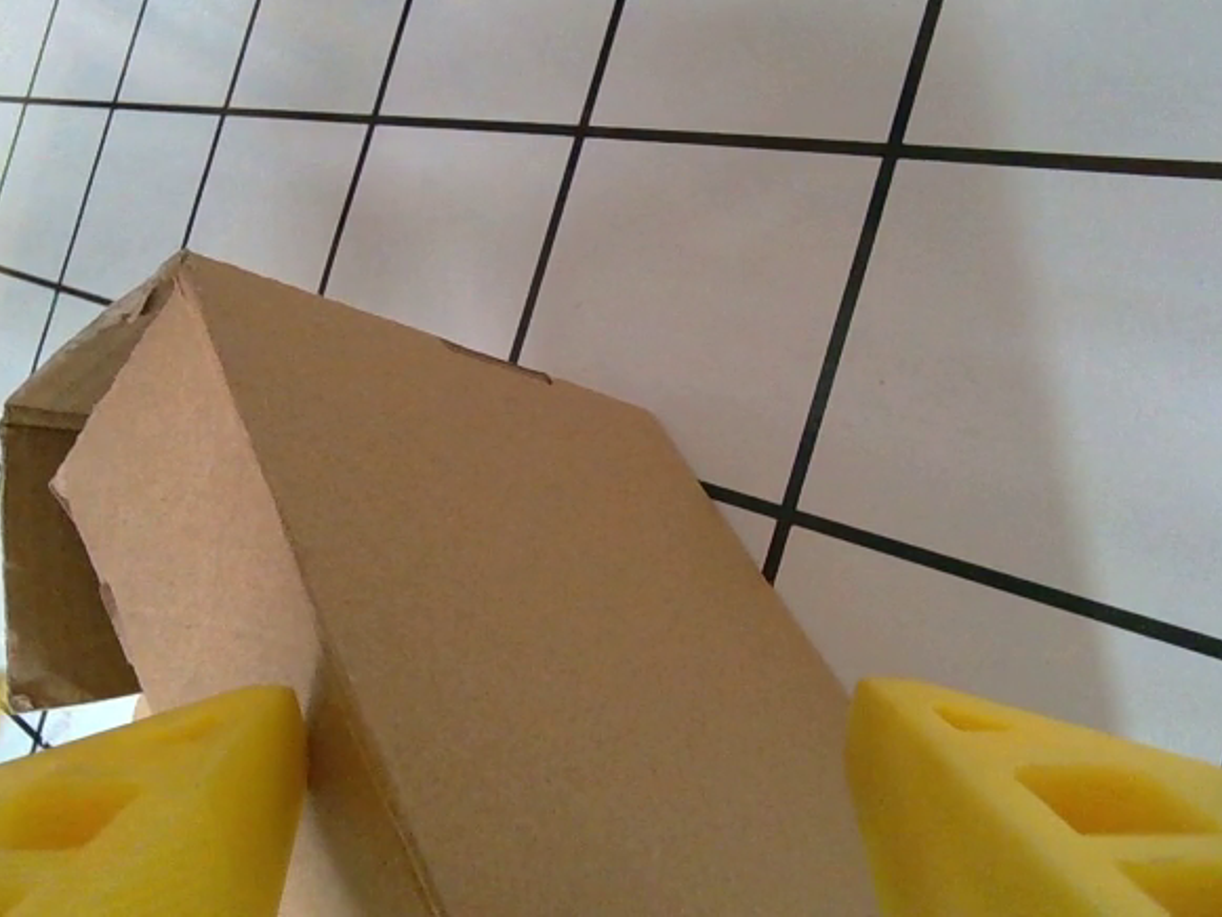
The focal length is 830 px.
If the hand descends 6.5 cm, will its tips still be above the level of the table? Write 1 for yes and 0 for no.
1
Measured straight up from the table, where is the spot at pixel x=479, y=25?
approximately 0.0 cm
